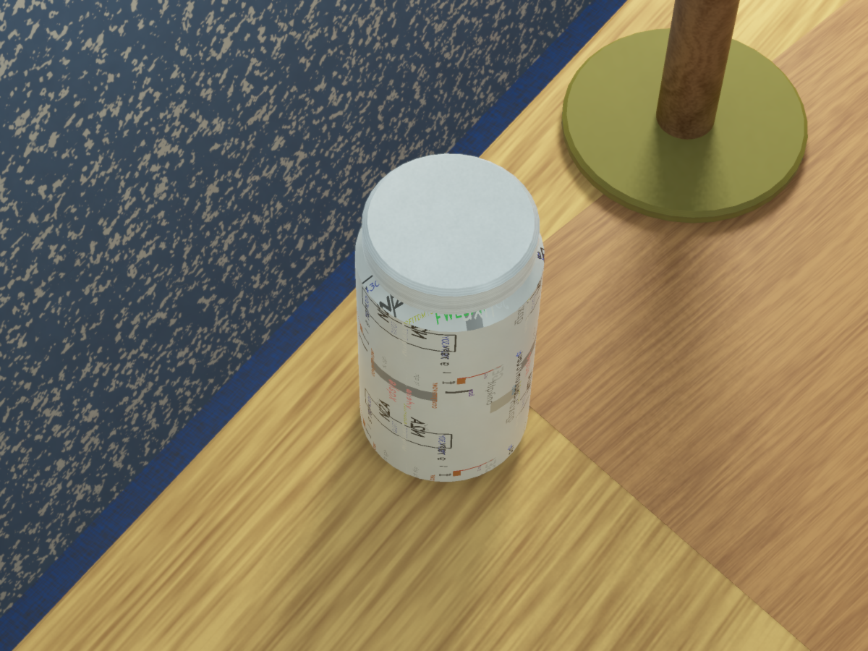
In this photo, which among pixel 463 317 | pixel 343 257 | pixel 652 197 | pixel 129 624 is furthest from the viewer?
pixel 343 257

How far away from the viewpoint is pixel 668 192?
0.849 metres

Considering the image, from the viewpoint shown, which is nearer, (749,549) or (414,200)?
(414,200)

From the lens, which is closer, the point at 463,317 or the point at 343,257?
the point at 463,317

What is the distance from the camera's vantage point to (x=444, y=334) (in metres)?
0.681

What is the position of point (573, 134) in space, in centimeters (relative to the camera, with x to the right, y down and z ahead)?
(6.2, -8.6, 86.7)

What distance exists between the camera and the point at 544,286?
83.0 cm

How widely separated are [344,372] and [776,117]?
234 millimetres

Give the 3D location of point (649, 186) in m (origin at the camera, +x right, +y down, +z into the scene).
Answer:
(0.095, -0.061, 0.851)

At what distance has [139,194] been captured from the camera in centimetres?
125.7

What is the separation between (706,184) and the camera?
0.852 meters

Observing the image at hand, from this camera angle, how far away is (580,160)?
860mm

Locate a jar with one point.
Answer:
(447, 315)

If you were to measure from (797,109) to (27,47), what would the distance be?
1.435ft

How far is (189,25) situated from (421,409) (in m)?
0.541

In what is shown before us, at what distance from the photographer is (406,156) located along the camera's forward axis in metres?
1.591

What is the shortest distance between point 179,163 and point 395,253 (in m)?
0.630

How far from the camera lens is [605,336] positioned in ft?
2.676
